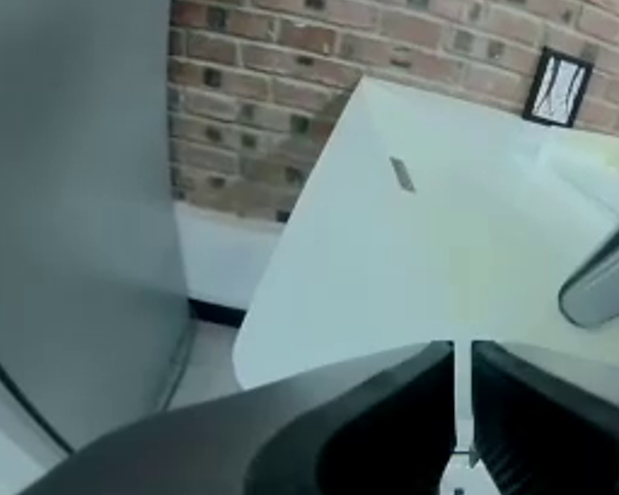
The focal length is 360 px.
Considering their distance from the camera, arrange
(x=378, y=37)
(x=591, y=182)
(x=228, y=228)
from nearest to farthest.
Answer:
(x=591, y=182) < (x=378, y=37) < (x=228, y=228)

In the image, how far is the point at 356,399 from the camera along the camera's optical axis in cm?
8.1

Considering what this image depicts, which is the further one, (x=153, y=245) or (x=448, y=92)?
(x=153, y=245)

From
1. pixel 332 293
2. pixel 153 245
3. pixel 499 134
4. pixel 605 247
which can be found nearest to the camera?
pixel 605 247

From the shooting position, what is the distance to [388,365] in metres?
0.098

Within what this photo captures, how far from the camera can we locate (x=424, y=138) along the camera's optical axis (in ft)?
1.480

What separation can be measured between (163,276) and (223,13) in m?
0.573

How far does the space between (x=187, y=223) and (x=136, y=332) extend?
281 mm

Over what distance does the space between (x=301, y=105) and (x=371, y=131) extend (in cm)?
31.2

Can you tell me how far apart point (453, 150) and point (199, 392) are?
2.806 feet

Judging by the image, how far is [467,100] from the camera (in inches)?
24.56

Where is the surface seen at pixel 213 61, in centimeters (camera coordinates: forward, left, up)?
(69.3, 20.7, 34.9)

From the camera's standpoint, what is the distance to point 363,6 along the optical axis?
1.843 ft

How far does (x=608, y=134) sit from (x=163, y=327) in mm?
1126

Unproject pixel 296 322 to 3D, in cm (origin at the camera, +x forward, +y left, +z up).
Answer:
(23.0, 0.9, -4.4)

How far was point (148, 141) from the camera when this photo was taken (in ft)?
2.242

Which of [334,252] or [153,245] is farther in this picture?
[153,245]

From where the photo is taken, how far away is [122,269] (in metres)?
0.704

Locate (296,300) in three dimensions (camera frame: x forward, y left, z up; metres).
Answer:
(0.243, 0.009, -0.033)

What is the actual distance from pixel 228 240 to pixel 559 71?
843mm

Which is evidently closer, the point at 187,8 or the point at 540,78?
the point at 540,78

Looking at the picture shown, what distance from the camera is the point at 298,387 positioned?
8.9cm

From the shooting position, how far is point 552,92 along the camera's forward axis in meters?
0.547
